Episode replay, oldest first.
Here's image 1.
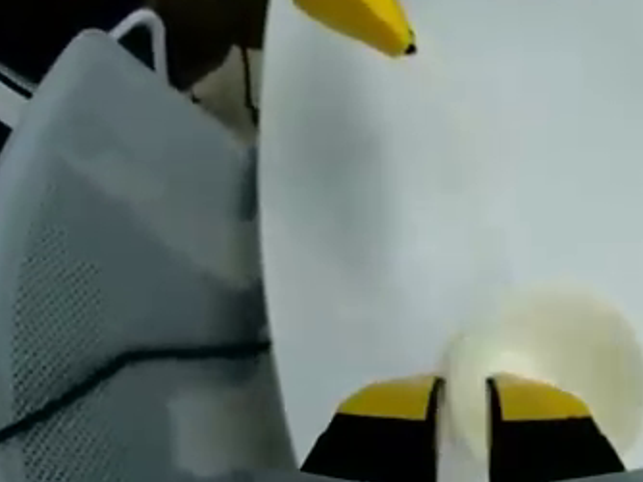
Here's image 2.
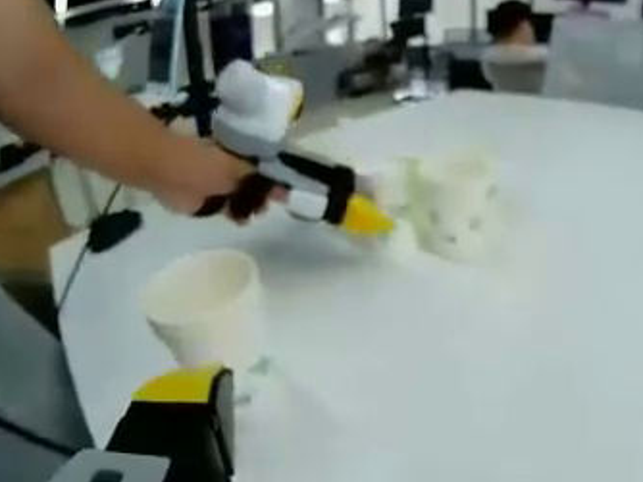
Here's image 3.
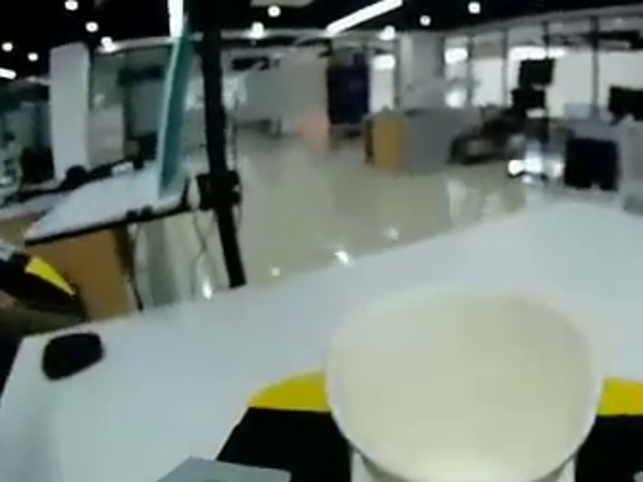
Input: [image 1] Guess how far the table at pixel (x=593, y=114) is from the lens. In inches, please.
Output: 10.2 in from the camera.
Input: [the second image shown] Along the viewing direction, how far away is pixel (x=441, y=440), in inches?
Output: Its depth is about 8.3 in.
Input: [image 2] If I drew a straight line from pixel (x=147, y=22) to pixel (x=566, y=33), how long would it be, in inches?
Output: They're about 242.5 in apart.
